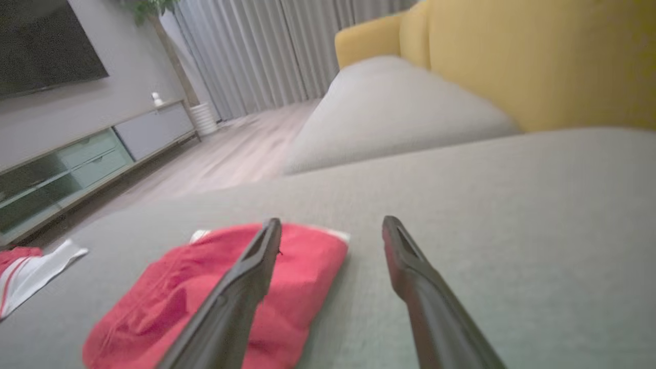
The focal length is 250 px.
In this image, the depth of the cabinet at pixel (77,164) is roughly 5.5 feet.
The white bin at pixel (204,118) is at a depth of 10.1 feet.
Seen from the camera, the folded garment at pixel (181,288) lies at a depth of 0.5 feet.
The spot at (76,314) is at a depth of 0.9 feet.
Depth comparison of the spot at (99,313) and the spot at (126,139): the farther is the spot at (126,139).
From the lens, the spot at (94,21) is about 7.1 feet away.
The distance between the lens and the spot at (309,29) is 10.3 feet.
